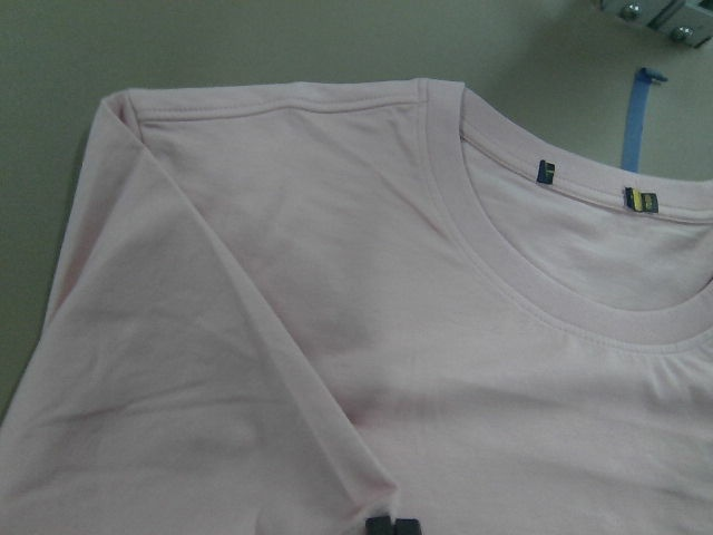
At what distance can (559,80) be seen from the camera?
0.271m

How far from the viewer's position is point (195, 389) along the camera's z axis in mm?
192

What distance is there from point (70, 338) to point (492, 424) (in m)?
0.166

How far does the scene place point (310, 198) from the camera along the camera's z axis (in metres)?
0.223

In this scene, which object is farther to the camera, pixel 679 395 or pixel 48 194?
pixel 679 395

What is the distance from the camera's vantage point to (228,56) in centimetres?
23.4

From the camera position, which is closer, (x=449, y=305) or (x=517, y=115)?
(x=449, y=305)

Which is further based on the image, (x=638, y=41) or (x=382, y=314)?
(x=638, y=41)

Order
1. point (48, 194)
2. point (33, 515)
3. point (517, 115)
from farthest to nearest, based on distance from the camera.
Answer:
point (517, 115)
point (48, 194)
point (33, 515)

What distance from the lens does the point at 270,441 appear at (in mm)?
193

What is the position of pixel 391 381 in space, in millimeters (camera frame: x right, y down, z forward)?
(14, 45, 209)

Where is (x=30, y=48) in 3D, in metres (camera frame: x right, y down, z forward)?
(-0.136, -0.093, 0.215)

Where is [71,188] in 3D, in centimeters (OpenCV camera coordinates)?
(-11.2, -3.2, 20.3)

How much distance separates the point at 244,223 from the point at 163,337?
0.055 meters

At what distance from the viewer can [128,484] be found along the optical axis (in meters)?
0.179

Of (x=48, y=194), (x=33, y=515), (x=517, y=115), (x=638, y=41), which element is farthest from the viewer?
(x=638, y=41)

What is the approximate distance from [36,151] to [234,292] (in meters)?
0.096

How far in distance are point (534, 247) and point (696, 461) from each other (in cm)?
11.8

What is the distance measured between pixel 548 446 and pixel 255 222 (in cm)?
15.3

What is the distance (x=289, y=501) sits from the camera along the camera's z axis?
187mm

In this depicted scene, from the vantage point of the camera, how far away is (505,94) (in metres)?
0.261

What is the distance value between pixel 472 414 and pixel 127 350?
0.449 ft

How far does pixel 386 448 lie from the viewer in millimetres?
201
